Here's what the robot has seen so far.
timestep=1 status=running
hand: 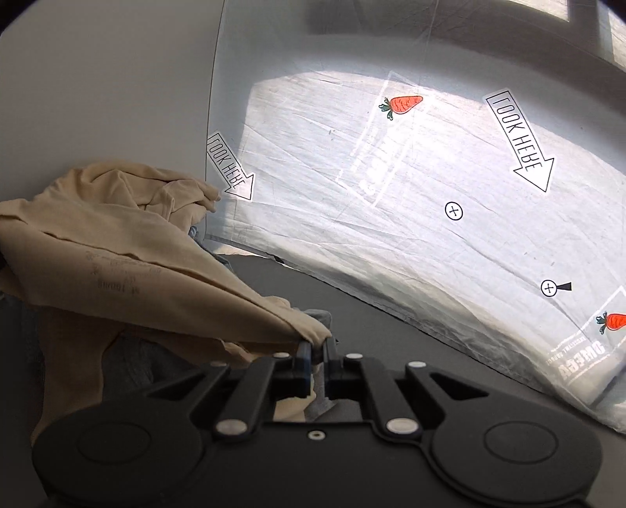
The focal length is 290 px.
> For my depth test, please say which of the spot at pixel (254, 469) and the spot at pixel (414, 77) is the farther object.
The spot at pixel (414, 77) is further.
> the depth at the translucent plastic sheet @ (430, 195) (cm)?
The translucent plastic sheet @ (430, 195) sits about 40.7 cm away.
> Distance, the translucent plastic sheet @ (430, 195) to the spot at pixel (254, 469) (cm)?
~43.2 cm
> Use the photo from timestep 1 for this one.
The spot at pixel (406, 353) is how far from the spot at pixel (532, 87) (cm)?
Roughly 41.9 cm.
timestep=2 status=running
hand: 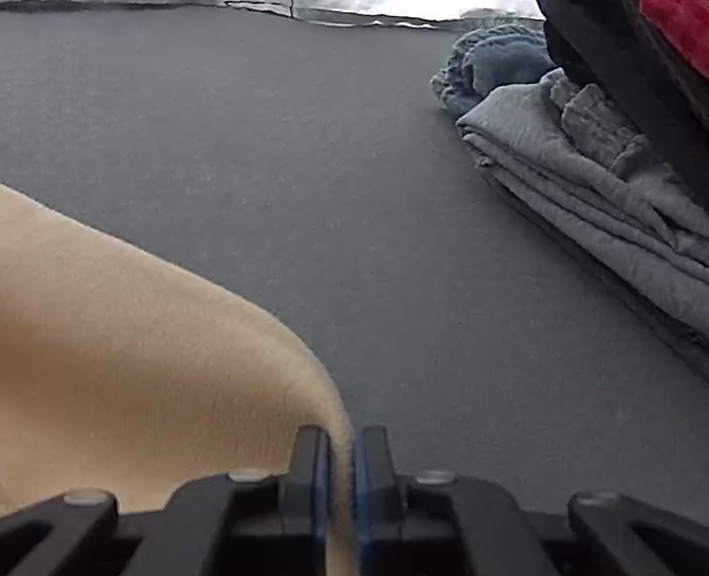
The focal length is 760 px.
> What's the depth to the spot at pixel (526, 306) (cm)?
34.4 cm from the camera.
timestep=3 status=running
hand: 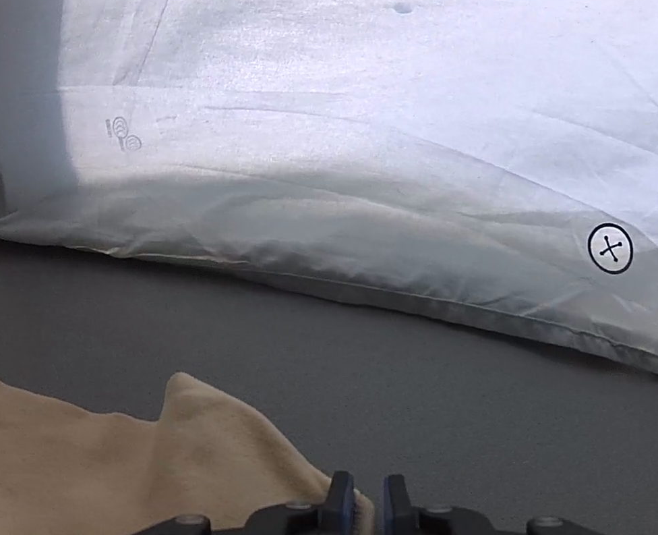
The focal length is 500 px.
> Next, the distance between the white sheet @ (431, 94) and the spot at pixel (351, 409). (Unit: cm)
Close to 14.1 cm.
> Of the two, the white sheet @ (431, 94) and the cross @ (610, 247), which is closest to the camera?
The white sheet sits closer.
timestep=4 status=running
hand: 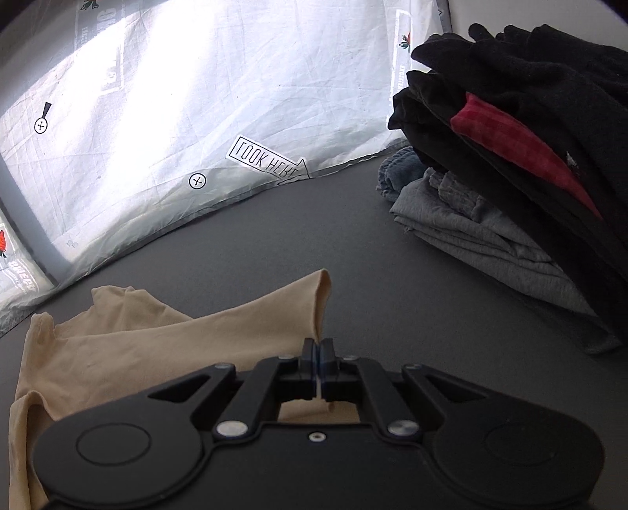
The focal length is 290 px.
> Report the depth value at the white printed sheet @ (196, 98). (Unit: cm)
Estimated at 34.5 cm.
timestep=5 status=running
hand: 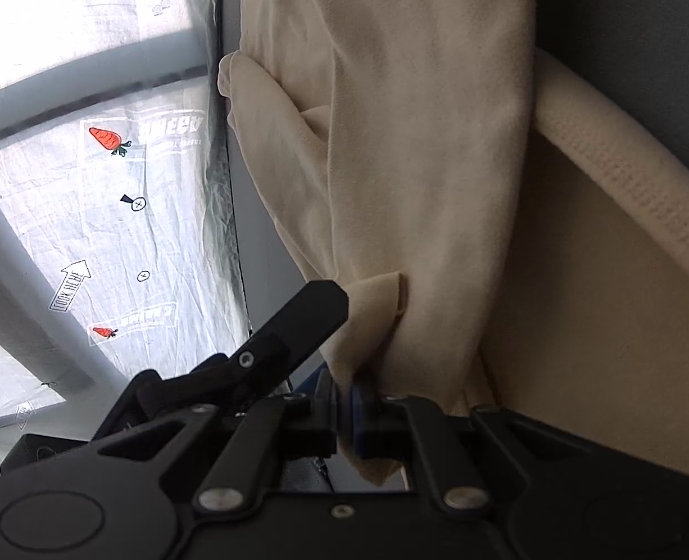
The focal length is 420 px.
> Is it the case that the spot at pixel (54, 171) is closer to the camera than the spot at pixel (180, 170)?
yes
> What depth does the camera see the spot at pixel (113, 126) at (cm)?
Approximately 46.5 cm.
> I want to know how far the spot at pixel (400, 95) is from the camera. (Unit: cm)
Maybe 11.9 cm.
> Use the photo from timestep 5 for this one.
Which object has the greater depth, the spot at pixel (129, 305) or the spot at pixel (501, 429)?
Looks like the spot at pixel (129, 305).
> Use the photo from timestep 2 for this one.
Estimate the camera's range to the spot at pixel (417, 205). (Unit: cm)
The camera is 38.8 cm from the spot at pixel (417, 205).
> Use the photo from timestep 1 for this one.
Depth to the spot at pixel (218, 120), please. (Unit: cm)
45.1 cm from the camera.
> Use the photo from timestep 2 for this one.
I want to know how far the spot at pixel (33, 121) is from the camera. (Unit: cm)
Estimated at 36.8 cm.
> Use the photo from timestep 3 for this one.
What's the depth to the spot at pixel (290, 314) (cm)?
24.3 cm from the camera.
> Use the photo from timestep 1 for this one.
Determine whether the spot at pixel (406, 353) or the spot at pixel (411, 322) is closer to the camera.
The spot at pixel (406, 353) is nearer.
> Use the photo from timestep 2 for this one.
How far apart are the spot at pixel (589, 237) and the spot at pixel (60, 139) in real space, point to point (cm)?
Around 26.9 cm, point to point.
